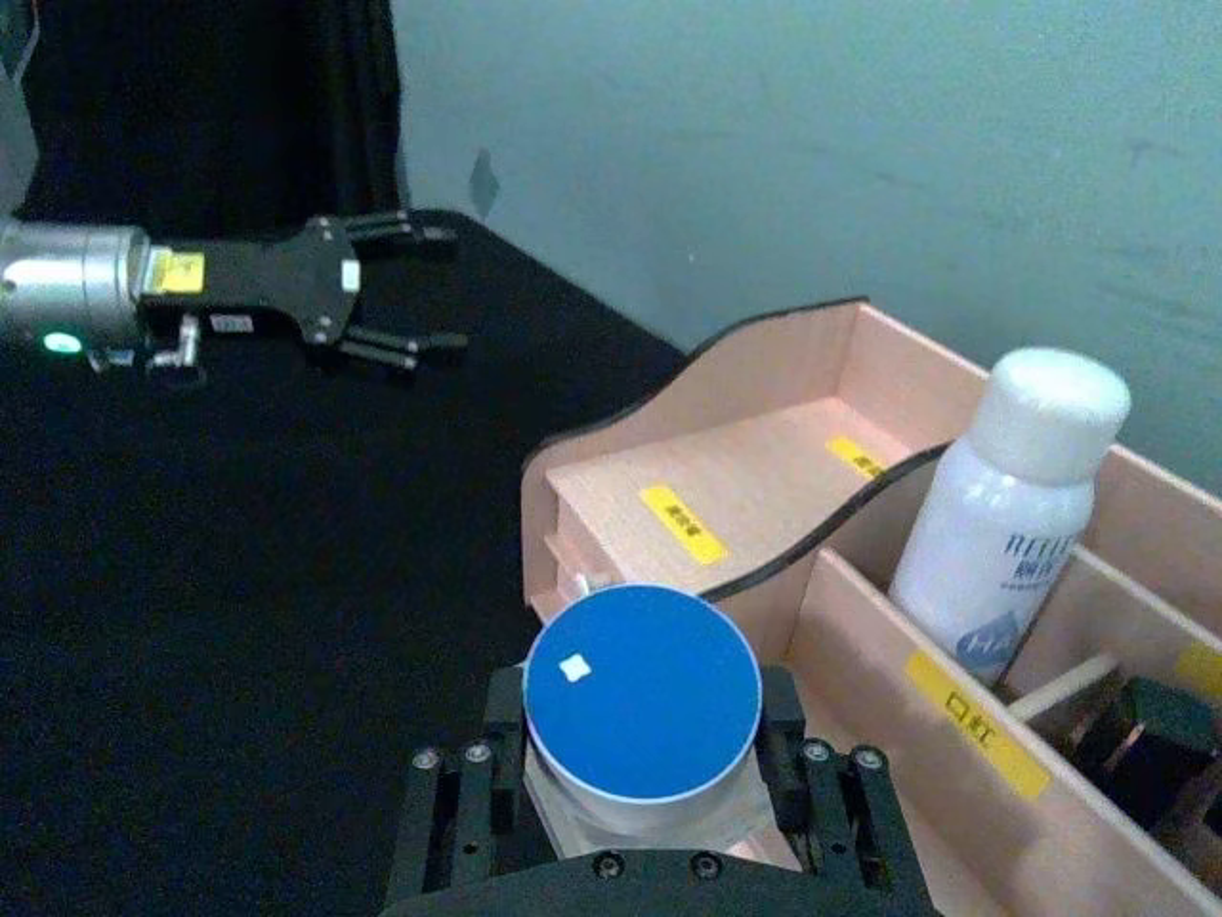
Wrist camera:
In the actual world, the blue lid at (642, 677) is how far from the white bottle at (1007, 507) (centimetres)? 12.9
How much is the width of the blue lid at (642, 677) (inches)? 1.8
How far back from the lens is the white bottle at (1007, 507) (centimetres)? 21.3
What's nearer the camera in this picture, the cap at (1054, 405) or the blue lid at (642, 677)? blue lid
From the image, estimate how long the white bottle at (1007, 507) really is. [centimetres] 9.8
